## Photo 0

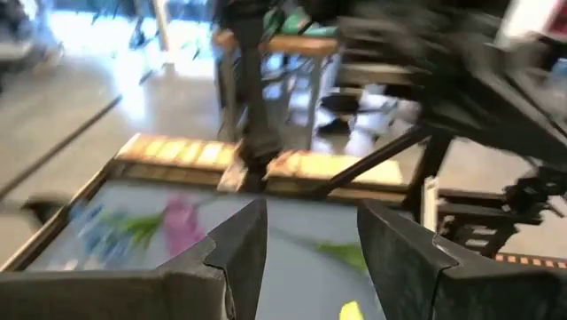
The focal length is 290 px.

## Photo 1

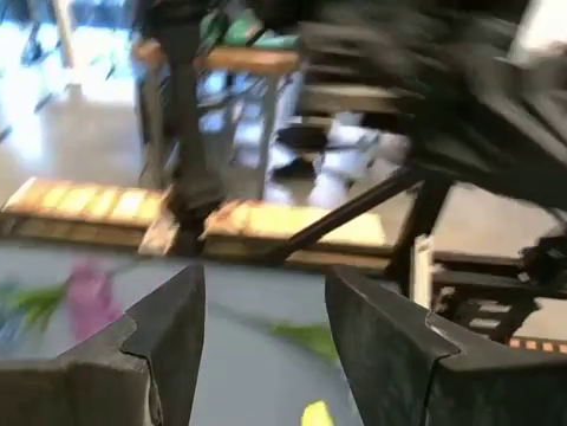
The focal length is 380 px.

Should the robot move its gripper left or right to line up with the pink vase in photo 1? left
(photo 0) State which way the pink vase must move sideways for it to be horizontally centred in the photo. right
